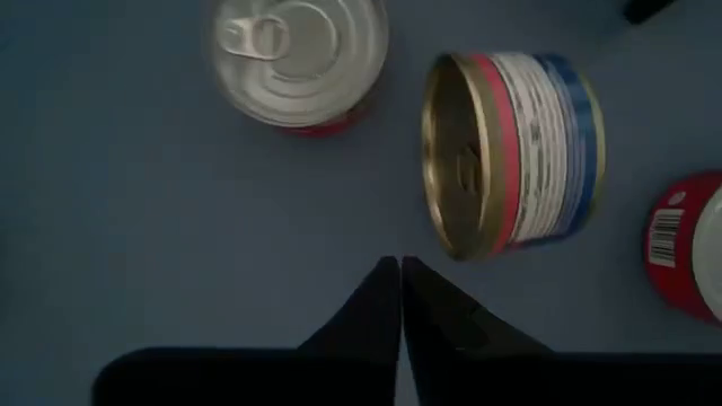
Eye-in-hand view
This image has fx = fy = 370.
The spot at pixel column 511, row 153 or the silver-lidded red tin seen at column 300, row 62: which one is farther away from the camera? silver-lidded red tin seen at column 300, row 62
The spot at pixel column 635, row 250 or the spot at pixel column 595, row 118: which one is farther away from the camera? spot at pixel column 635, row 250
The spot at pixel column 329, row 36 or the spot at pixel column 586, row 336: which one is farther away from the camera? spot at pixel column 586, row 336
the spot at pixel column 89, row 113 further than 9 cm from cam
Reply YES or NO. YES
Give me the depth of the spot at pixel column 2, row 359. Give it in centimeters. Leave out the unit. 20.7
I need the actual distance from the spot at pixel column 635, row 250 to the silver-lidded red tin seen at column 300, row 62, not the on-screen one. Give it in centimeters. Leave out the unit. 19.5
